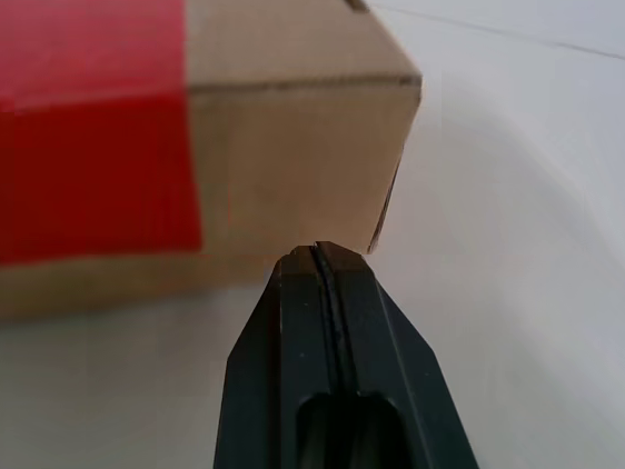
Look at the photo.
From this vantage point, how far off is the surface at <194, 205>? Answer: 87 millimeters.
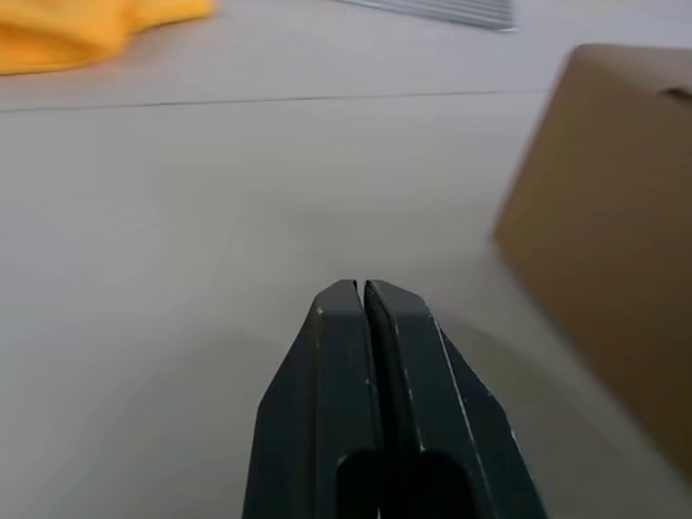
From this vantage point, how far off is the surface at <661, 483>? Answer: 100 millimeters.
